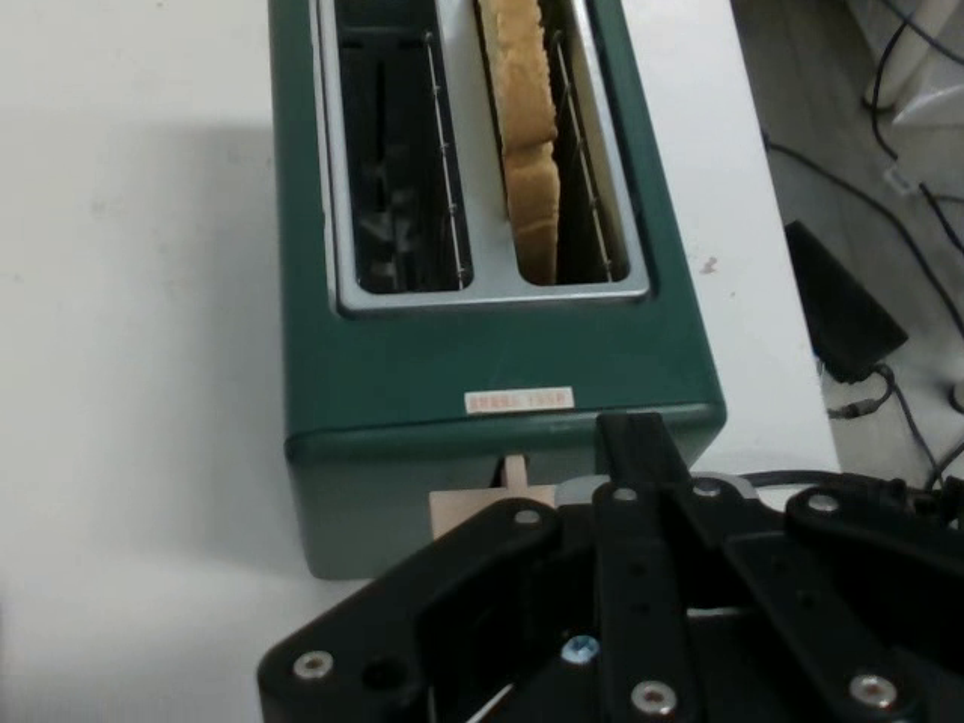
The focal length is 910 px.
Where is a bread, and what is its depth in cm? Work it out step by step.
Pixel: (529, 166)
Opposite edges: (500, 144), (557, 136)
Apparent span = √((557 − 500)² + (144 − 136)²) = 58 px
True span ≈ 1.7 cm
Distance = focal length × true span / apparent span = 910 × 1.7 / 58 = 26.7 cm
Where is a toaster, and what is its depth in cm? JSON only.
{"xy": [454, 377], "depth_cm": 25.3}
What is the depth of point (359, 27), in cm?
34.2
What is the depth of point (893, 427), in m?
1.07
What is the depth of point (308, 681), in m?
0.11
